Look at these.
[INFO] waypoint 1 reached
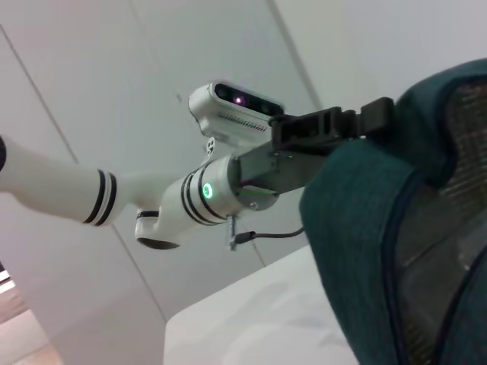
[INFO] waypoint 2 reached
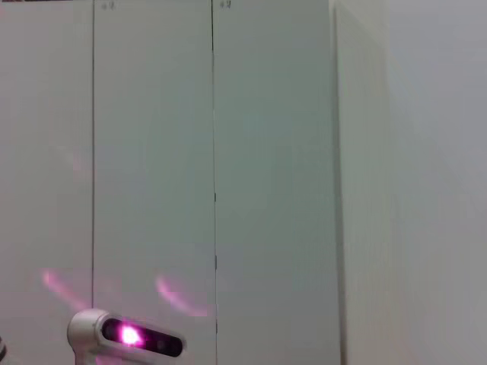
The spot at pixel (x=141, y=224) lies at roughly 147 cm from the camera.
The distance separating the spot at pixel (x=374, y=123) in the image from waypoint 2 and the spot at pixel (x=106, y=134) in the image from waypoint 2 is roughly 84 cm.
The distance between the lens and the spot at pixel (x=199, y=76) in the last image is 147 cm.
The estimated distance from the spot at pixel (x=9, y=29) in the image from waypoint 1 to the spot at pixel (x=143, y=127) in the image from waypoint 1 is 49 cm.
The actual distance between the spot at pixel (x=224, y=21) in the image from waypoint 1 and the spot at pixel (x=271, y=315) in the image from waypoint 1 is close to 108 cm.
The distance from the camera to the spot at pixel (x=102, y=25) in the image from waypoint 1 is 142 cm.
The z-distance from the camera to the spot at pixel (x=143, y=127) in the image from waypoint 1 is 150 cm.
